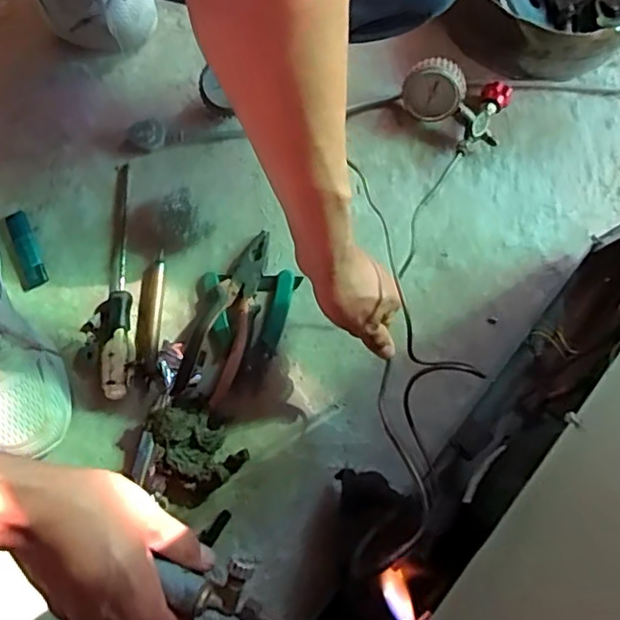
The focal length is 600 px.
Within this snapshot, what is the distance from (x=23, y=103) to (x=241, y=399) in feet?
1.459

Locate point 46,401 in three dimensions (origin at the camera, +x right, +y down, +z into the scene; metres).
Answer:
(-0.249, 0.086, 0.551)

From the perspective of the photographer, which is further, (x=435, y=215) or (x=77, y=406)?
(x=435, y=215)

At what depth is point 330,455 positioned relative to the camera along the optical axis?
2.030ft

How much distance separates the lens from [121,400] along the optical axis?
59.5 centimetres

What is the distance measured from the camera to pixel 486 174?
0.703m

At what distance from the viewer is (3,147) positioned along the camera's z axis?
65.1 cm

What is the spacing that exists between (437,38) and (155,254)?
425mm

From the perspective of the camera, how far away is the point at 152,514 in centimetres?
37.8

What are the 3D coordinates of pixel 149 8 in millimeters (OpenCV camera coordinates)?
(-187, -352, 660)

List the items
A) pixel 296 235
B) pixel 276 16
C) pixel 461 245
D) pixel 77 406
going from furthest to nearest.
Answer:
pixel 461 245, pixel 77 406, pixel 296 235, pixel 276 16

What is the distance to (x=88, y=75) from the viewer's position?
671 mm

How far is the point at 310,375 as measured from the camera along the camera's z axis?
24.76 inches

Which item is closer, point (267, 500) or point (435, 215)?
point (267, 500)

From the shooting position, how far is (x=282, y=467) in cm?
60.9

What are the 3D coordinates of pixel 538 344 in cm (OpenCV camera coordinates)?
(23.0, 3.3, 64.9)

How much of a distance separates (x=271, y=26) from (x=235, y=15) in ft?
0.074

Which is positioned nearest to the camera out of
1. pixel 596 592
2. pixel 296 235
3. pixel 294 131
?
pixel 294 131

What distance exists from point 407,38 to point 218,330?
16.31 inches

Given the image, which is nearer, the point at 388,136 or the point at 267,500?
the point at 267,500

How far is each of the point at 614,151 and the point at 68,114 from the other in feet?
2.107

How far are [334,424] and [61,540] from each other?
0.335m

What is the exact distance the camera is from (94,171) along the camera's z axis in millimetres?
647
